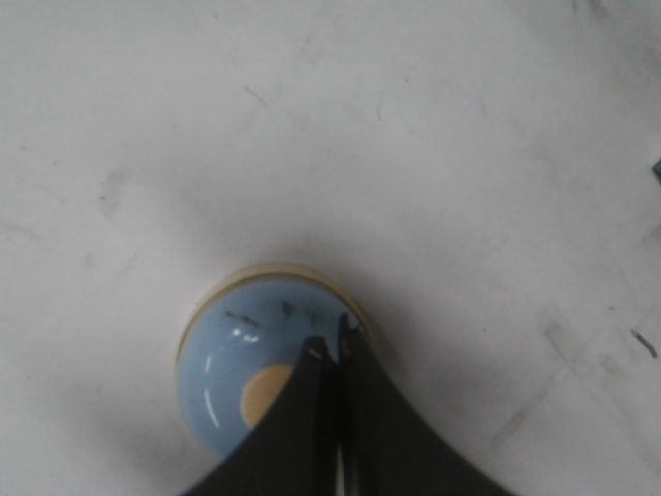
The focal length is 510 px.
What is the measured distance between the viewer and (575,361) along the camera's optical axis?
0.18 m

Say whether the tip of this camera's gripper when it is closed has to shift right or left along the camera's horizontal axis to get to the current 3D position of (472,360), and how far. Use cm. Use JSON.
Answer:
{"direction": "right", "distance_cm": 4.8}

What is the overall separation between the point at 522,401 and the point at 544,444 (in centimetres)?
1.9

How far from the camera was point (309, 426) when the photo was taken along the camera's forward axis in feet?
0.26

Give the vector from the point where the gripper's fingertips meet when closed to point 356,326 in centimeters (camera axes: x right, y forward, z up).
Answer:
(0.6, 3.5, 0.5)

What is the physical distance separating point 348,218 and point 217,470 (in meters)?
0.11

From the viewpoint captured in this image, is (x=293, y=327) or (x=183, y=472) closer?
(x=293, y=327)

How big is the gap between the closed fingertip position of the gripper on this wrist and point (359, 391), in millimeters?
29

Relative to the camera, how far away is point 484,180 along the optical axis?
0.569 feet

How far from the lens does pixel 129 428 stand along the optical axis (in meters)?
0.17

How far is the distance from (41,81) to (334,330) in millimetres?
115

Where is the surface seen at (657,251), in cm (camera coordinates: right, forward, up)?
(11.8, 18.3, -0.6)

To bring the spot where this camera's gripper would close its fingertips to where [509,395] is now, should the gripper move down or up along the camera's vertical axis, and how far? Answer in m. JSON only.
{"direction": "down", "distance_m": 0.024}

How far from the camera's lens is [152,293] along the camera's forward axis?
0.537 feet

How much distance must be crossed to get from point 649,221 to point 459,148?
0.07 metres

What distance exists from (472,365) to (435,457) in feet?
0.38

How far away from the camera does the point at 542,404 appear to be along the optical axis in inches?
7.21

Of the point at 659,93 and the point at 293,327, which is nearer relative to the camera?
the point at 293,327

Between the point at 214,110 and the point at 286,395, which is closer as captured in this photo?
the point at 286,395

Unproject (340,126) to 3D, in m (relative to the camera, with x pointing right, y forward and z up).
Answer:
(0.004, 0.166, 0.036)

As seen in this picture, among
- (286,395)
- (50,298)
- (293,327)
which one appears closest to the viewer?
(286,395)

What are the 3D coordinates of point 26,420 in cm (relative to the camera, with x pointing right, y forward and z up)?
(-9.5, 16.2, -5.8)

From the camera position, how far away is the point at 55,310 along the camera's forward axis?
0.16m

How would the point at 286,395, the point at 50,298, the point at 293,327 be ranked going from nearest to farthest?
the point at 286,395 < the point at 293,327 < the point at 50,298

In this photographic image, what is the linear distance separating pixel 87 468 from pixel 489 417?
5.37 inches

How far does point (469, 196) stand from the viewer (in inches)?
6.82

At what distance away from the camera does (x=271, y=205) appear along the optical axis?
0.17 metres
